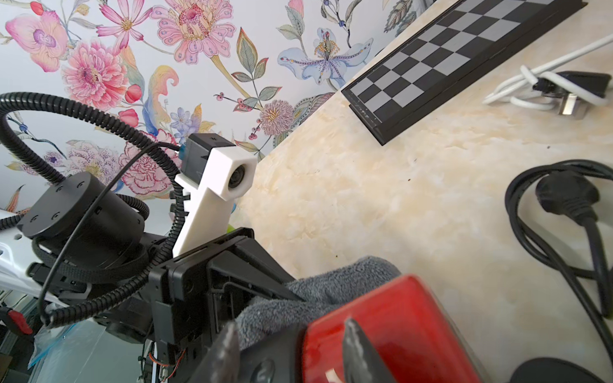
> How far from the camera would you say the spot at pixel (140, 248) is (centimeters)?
Its depth is about 22.7cm.
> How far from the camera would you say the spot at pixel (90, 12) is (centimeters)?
Its depth is about 46.1cm.
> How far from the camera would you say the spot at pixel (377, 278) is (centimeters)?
Its depth is about 17.7cm.
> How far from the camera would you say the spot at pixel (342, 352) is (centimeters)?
Its depth is about 9.6cm.
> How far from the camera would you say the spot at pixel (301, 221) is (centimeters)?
Its depth is about 45.8cm.
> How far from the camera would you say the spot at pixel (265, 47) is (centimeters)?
Its depth is about 60.3cm.
